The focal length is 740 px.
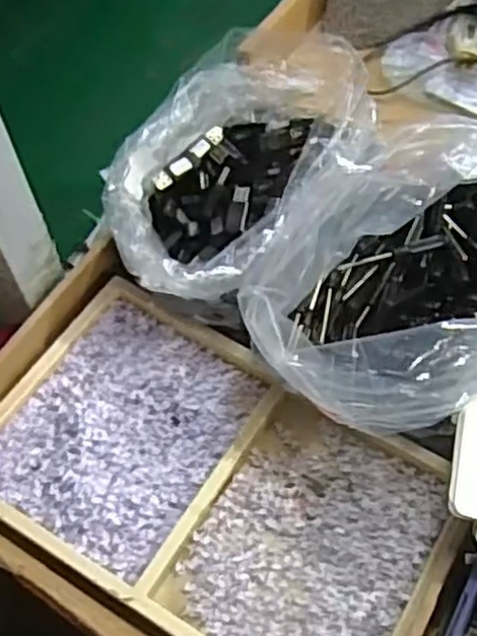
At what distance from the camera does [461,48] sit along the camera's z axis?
70.4 centimetres

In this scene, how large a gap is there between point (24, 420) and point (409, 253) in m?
0.307

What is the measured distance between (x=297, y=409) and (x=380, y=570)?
13.2cm

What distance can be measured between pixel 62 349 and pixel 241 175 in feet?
0.646

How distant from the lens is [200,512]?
507 millimetres

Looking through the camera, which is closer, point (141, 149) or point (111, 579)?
point (111, 579)

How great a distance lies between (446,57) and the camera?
0.722 meters

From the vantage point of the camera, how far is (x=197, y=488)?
1.707 ft

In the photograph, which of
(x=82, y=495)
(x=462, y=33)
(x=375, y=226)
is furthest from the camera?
(x=462, y=33)

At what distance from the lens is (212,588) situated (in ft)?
1.606

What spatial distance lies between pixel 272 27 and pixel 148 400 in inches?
15.52

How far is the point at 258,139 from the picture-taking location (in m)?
0.605

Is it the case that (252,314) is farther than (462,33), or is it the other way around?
(462,33)

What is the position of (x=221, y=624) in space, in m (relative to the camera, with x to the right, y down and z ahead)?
(-0.010, 0.200, 0.479)

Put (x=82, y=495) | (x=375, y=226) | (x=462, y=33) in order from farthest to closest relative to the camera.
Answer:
(x=462, y=33) > (x=82, y=495) > (x=375, y=226)

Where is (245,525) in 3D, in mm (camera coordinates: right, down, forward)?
(5, 145, 511)

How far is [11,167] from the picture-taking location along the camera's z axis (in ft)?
1.526

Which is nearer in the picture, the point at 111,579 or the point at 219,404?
the point at 111,579

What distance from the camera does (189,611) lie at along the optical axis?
19.15 inches

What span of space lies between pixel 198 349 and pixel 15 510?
173 millimetres

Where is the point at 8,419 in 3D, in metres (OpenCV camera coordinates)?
(-0.164, 0.073, 0.546)

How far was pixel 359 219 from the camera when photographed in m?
0.464
